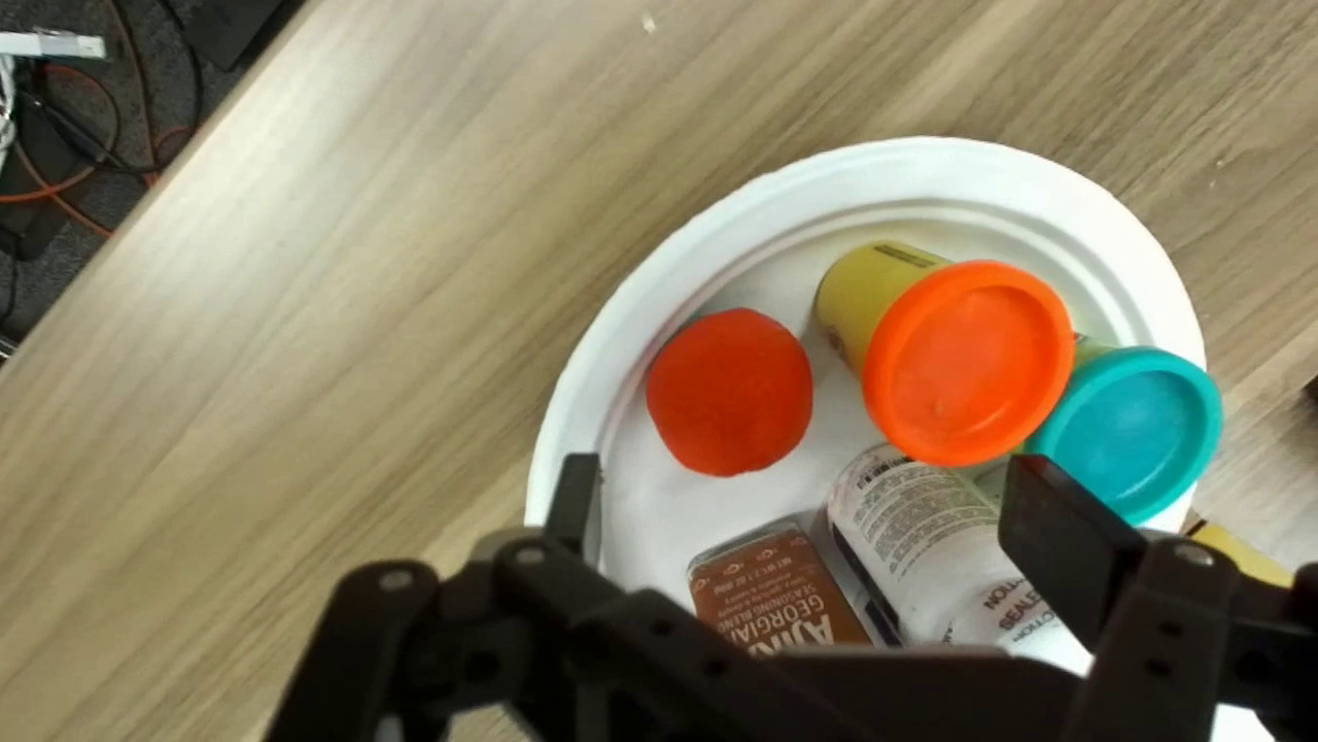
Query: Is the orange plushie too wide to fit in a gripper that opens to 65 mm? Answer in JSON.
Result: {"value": false}
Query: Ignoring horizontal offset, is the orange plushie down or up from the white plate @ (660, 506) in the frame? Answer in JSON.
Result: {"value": "up"}
